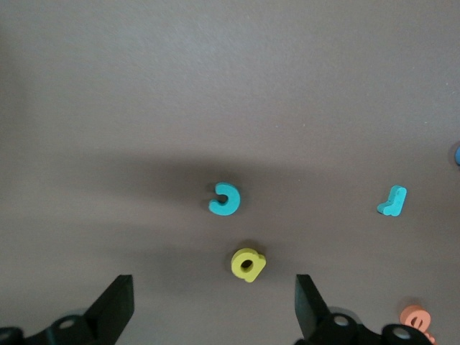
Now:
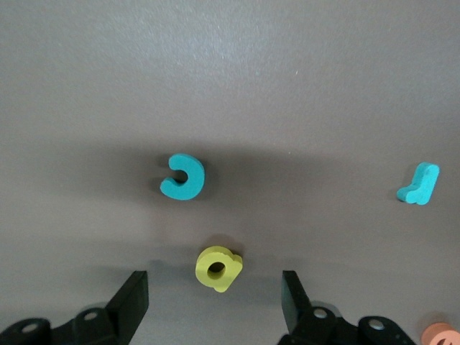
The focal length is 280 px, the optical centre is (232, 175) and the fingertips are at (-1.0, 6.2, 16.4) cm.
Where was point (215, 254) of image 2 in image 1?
[246, 253]
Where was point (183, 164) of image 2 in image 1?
[225, 190]
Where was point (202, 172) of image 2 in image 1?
[238, 196]
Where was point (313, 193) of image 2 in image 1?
[316, 207]
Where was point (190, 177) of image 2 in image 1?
[229, 199]
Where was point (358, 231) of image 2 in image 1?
[349, 236]
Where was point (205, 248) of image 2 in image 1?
[239, 249]
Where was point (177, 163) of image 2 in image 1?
[221, 190]
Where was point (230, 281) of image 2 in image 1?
[256, 274]
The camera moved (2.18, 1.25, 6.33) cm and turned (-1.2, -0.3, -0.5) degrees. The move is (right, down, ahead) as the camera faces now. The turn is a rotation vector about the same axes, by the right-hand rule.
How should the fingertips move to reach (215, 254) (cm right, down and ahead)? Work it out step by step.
In image 1: (246, 253)
Lens distortion: small
Without the rotation = (246, 253) rotated by (1.2, 0.3, 0.5) degrees = (247, 247)
Disparity in x = 247 - 215 = 32 px
Pixels from centre = 247 - 232 = 15 px
Depth = (focal length × move right - pixels from centre × move ahead) / disparity = (280 × 2.18 - 15 × 6.33) / 32 = (610.4 - 94.95) / 32 = 515.45 / 32 = 16.1 cm
Right of the camera = (x - centre x) × depth / focal length = (215 - 232) × 16.1 / 280 = -1.0 cm
Down from the camera = (y - centre y) × depth / focal length = (254 - 175) × 16.1 / 280 = 4.5 cm
Offset = (right, down, depth) - fingertips = (-1.0, 4.5, 16.1) - (-1.0, 6.2, 16.4) = (0.0, -1.7, -0.3) cm
Is that point where the fingertips would close? maybe
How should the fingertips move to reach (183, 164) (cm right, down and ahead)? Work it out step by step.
In image 1: (225, 190)
Lens distortion: small
Without the rotation = (225, 190) rotated by (1.2, 0.3, 0.5) degrees = (226, 184)
Disparity in x = 226 - 183 = 43 px
Pixels from centre = 226 - 232 = -6 px
Depth = (focal length × move right - pixels from centre × move ahead) / disparity = (280 × 2.18 - (-6) × 6.33) / 43 = (610.4 - (-37.98)) / 43 = 648.38 / 43 = 15.1 cm
Right of the camera = (x - centre x) × depth / focal length = (183 - 232) × 15.1 / 280 = -2.6 cm
Down from the camera = (y - centre y) × depth / focal length = (164 - 175) × 15.1 / 280 = -0.6 cm
Offset = (right, down, depth) - fingertips = (-2.6, -0.6, 15.1) - (-1.0, 6.2, 16.4) = (-1.6, -6.8, -1.3) cm
Is that point where the fingertips would close? no
